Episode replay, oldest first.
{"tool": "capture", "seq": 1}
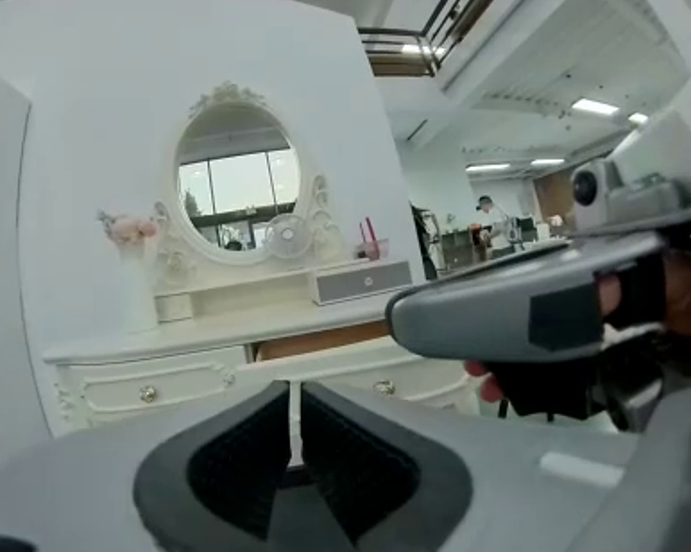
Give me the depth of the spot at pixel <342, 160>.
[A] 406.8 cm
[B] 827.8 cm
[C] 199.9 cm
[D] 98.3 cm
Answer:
D
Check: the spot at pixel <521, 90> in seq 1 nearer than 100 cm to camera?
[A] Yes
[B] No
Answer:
B
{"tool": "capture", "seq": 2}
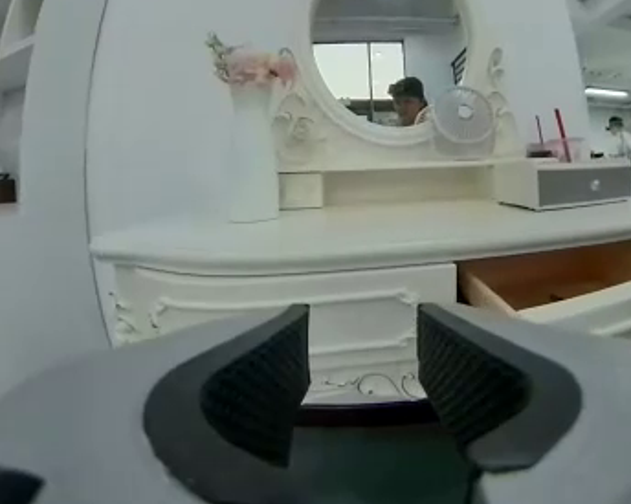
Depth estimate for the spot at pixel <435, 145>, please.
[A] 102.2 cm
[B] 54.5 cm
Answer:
B
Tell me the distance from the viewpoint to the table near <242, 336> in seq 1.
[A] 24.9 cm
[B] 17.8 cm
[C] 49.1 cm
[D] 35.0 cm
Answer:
C
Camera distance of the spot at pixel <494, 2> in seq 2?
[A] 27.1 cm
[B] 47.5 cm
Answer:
B
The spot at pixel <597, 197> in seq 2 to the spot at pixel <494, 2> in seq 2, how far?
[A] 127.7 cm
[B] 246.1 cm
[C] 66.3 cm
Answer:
C
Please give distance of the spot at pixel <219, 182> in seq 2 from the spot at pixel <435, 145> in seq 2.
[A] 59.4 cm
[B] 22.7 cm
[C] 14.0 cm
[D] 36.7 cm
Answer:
A
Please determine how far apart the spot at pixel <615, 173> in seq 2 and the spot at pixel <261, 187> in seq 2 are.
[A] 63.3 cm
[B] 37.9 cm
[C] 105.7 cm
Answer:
A
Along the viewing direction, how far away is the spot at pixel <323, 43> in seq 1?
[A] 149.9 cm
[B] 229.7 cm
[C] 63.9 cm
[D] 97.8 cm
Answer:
D
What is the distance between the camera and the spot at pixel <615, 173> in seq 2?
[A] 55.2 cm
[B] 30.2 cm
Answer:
B
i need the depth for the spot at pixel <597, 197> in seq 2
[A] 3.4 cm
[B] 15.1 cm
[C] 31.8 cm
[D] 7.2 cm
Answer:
C
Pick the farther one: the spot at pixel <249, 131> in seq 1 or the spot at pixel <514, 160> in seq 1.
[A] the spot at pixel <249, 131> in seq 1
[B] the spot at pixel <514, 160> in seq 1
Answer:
B
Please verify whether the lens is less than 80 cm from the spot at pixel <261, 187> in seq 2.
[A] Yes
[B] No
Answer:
A
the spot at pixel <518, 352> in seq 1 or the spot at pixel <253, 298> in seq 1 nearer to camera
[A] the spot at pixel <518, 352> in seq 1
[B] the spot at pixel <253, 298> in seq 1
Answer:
A
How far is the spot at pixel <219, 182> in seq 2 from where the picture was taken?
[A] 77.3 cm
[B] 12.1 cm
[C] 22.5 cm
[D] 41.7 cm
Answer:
A
